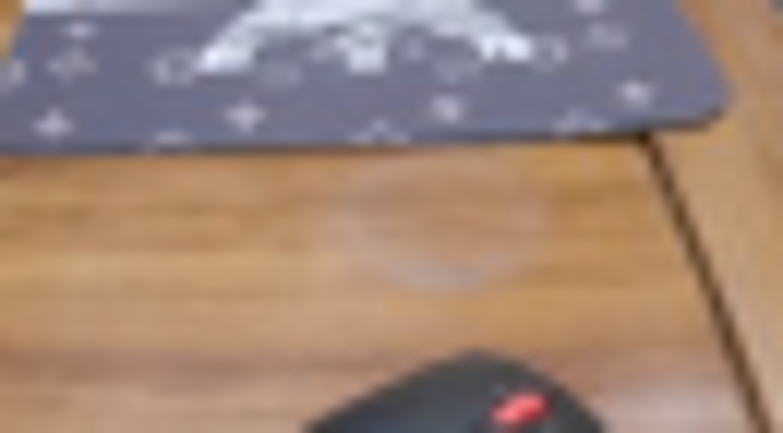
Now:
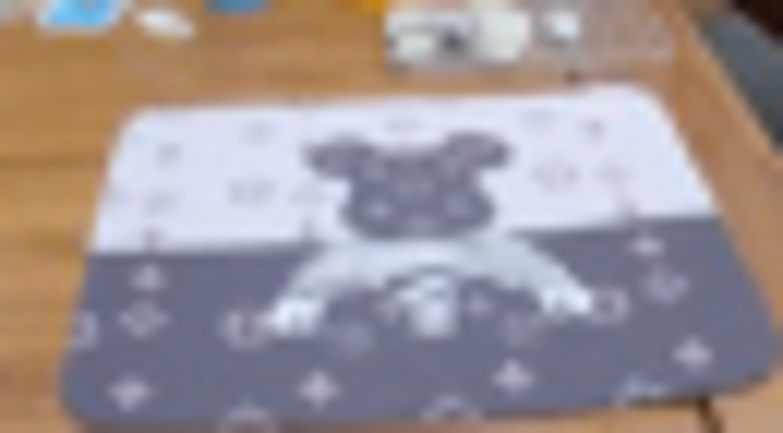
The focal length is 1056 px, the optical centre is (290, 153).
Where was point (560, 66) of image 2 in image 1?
out of view
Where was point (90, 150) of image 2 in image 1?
out of view
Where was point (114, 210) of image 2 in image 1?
out of view
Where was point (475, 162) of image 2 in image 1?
out of view
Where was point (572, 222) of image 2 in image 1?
out of view
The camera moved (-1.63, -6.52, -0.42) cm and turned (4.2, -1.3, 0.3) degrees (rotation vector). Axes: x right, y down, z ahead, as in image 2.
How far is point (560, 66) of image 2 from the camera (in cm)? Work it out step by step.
Same point in image 1: out of view, so can't triangulate
Depth: about 52.1 cm
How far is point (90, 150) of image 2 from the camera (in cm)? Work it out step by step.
Same point in image 1: out of view, so can't triangulate
Depth: about 48.8 cm
